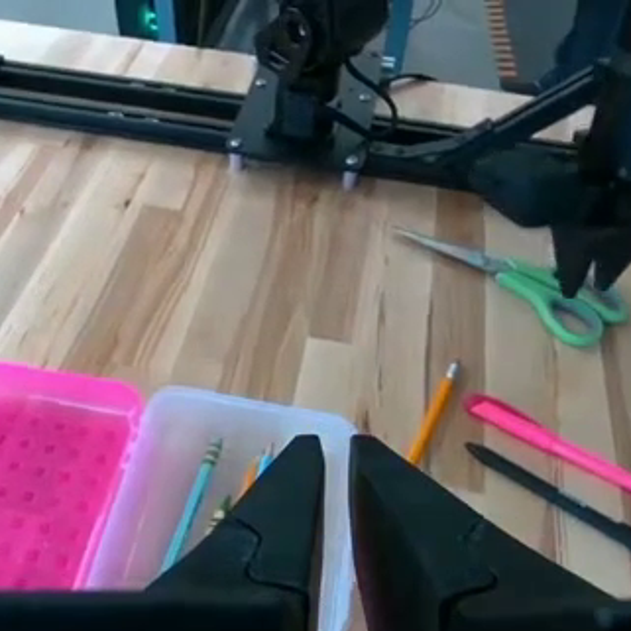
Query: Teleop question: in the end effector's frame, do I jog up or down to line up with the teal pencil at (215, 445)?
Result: It's down in the gripper's frame.
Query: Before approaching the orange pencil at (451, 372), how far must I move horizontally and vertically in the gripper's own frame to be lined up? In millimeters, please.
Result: You'd move 112mm right and 114mm down.
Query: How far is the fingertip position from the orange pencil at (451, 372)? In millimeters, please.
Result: 378mm.
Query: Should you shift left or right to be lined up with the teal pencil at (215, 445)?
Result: Left, I think.
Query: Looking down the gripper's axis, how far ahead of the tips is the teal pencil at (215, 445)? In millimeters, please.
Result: 278mm forward.
